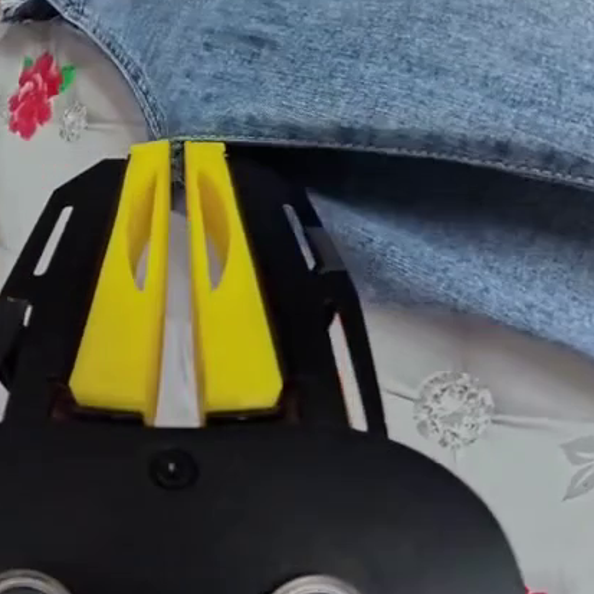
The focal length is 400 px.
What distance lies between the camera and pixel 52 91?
246mm

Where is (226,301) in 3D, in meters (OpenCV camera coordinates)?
(-0.013, 0.001, 0.078)

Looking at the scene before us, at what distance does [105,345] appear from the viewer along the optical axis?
67 mm

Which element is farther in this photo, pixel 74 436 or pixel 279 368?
pixel 279 368

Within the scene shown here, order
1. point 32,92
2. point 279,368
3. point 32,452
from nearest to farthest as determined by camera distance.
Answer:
point 32,452 → point 279,368 → point 32,92

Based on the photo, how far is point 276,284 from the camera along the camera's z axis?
84mm

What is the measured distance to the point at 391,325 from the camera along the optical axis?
18.3cm

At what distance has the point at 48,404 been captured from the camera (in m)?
0.058

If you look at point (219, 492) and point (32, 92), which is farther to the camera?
point (32, 92)

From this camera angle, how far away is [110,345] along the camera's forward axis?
6.8 cm

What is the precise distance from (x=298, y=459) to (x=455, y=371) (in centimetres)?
13.4

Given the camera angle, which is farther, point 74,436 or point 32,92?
point 32,92

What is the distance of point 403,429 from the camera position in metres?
0.184

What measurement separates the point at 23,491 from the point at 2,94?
392 mm

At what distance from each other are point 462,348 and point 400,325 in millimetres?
28

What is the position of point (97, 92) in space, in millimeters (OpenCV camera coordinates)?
(-135, -138, 229)

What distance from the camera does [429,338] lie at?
17.7cm

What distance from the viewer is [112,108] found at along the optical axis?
0.738 ft

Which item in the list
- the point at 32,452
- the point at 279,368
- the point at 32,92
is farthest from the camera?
the point at 32,92

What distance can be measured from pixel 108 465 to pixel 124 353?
0.022 m

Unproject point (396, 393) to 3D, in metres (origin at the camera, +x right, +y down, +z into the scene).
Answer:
(0.044, 0.043, 0.184)
